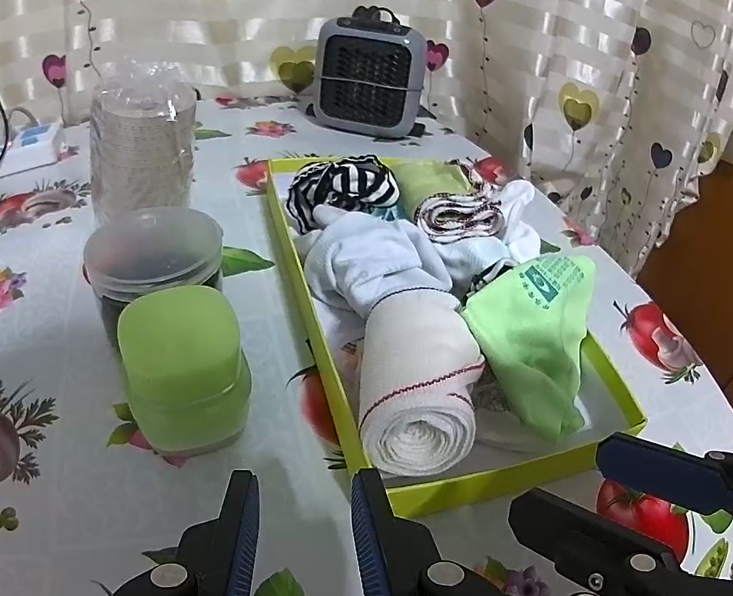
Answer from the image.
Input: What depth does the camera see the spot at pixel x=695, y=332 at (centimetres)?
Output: 85.4
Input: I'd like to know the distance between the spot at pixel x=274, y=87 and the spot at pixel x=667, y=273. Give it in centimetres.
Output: 86.9
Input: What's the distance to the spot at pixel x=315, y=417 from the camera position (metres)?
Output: 0.221
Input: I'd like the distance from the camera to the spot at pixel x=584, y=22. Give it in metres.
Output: 0.566
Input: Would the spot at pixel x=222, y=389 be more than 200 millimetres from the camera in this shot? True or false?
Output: false
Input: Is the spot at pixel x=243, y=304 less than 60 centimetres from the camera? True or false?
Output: true
